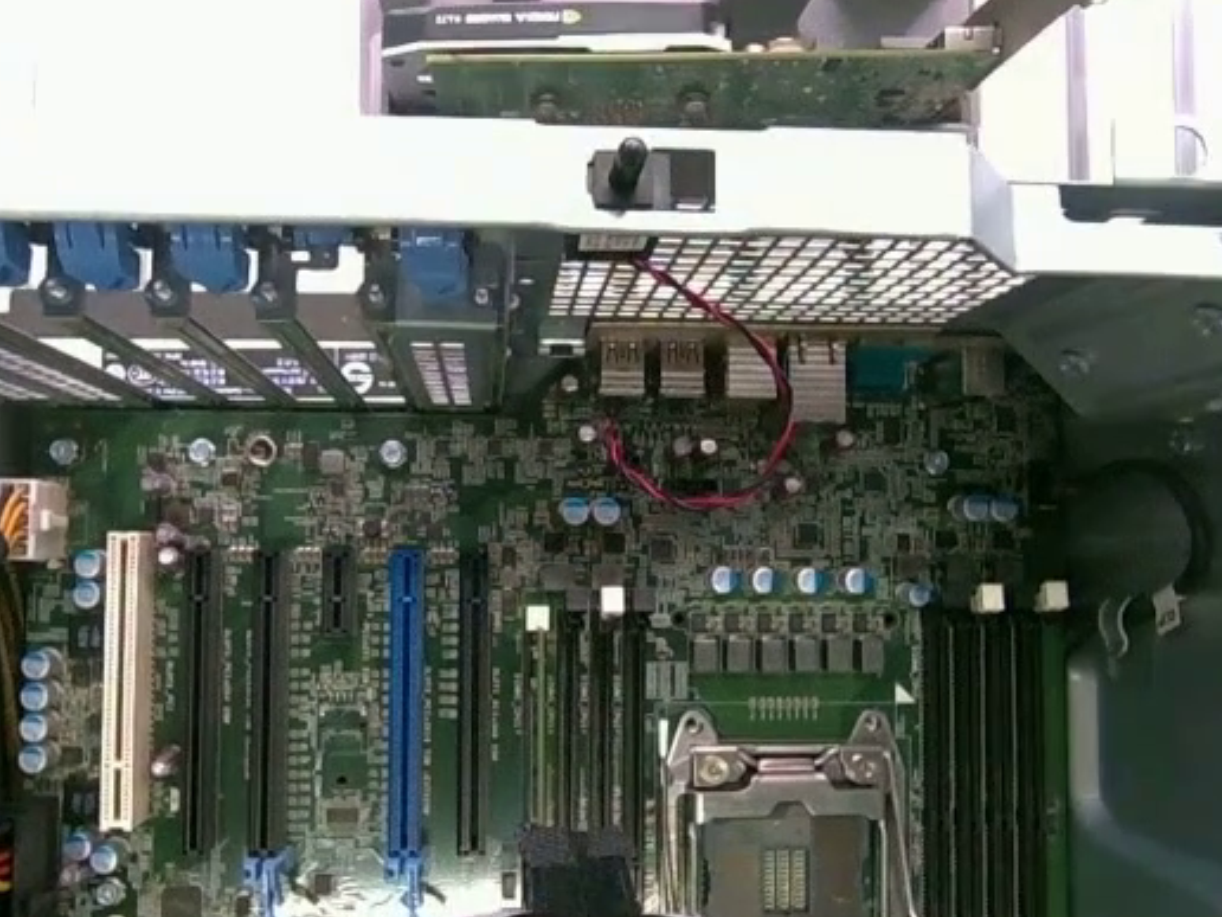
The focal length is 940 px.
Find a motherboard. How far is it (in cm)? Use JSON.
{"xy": [354, 652], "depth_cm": 28.8}
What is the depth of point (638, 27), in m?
0.236
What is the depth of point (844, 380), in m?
0.269
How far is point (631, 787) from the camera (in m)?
0.287
